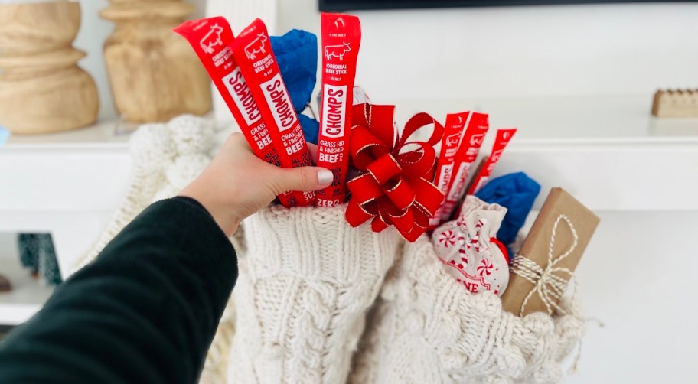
How wide is the kraft paper wrapped gift, for grasping purposes in cm? Answer in JSON. -> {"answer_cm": 6.1}
What's the spatial distance between the red gift bow seen at (392, 171) and the snack stick wrapper seen at (337, 100) in cm? Answer in JSON. -> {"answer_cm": 8.5}
What is the distance between the white knit stocking seen at (158, 170) and the kraft paper wrapped gift seen at (549, 255), measured point to point in cm? Answer in JSON. -> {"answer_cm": 48.2}
How far from the camera would you say the red gift bow seen at (392, 171) is in cm? Answer in JSON. -> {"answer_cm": 54.9}
